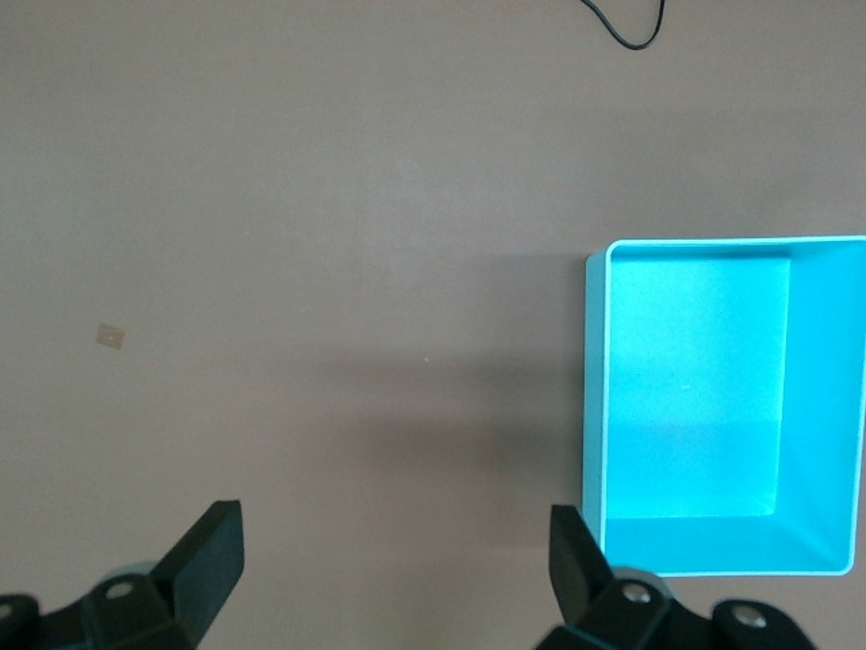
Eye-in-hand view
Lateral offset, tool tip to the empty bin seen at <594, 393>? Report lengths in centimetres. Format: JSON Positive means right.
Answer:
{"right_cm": 17.4}
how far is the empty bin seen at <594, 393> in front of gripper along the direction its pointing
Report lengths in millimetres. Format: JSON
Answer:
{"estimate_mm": 361}
